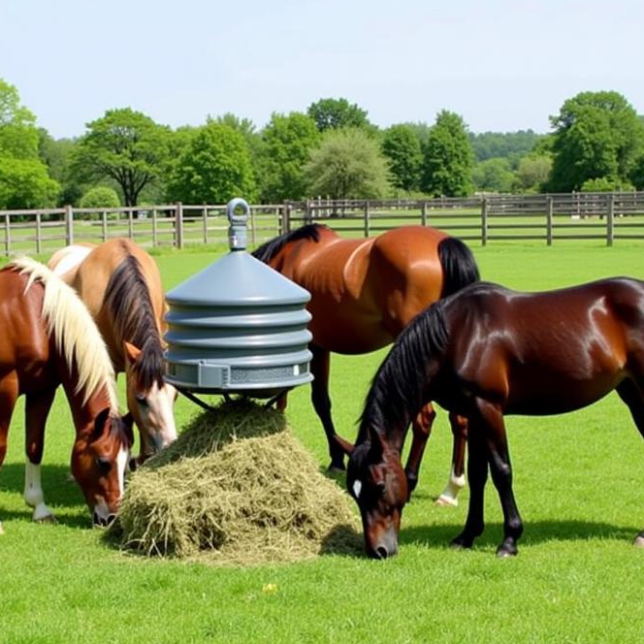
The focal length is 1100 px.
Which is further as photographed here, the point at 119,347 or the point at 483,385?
the point at 119,347

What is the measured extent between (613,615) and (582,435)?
504 centimetres

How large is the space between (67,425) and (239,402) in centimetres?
484

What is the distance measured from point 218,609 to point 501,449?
6.47 ft

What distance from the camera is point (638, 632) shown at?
503 centimetres

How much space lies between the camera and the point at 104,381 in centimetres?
712

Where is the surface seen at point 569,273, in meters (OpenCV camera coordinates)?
(5.73, -1.10, 25.99)

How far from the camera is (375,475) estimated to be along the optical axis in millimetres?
6262

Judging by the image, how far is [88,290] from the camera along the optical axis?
8.89 m

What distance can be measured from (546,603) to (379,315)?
3.55 m

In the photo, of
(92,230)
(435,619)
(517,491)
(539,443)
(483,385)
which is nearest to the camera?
(435,619)

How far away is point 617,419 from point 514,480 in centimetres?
294

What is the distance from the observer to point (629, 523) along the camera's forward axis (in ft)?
23.4

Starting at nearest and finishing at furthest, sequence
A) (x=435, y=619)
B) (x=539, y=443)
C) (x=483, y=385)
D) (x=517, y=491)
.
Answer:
(x=435, y=619), (x=483, y=385), (x=517, y=491), (x=539, y=443)

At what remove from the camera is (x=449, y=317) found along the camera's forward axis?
257 inches

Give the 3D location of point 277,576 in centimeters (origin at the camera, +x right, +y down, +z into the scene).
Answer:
(-24, 140, 597)

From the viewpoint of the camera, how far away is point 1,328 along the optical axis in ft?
23.4

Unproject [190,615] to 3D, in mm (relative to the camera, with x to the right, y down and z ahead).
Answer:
(-642, 1438, 5294)

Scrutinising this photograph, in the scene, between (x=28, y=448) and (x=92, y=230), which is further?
(x=92, y=230)

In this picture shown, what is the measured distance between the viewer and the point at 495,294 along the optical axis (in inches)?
264

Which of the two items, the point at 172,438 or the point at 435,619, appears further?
the point at 172,438

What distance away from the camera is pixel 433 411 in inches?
323

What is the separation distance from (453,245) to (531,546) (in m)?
2.63
